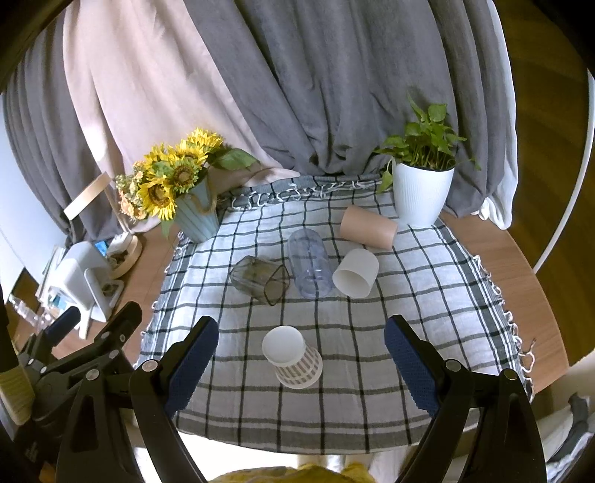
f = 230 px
Distance of pixel (395, 411) relative to pixel (378, 229)? Give it in centimeters. Format: JSON
Answer: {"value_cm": 31.8}
How far away from the viewer does pixel (395, 411) sit? Give it in centimeters. Format: JSON
Answer: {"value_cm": 24.2}
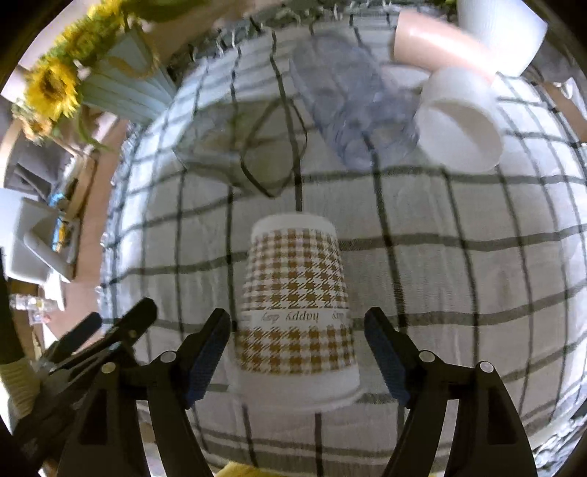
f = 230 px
Distance of pixel (340, 131) relative to pixel (278, 425)? Give it in centimeters. Format: JSON
Answer: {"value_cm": 20.9}
How far away from the viewer does pixel (169, 100) sit? Give it in centimeters. Format: JSON
Answer: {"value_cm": 26.6}
